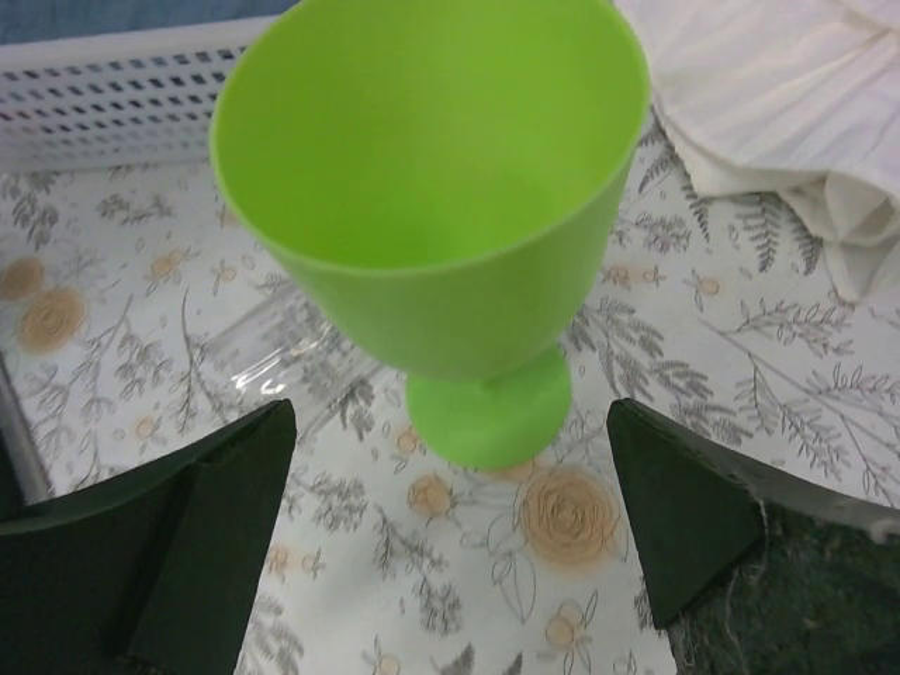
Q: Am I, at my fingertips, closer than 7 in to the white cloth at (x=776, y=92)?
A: no
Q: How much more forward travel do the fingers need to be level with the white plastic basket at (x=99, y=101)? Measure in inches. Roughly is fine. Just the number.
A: 7
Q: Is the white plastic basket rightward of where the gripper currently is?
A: no
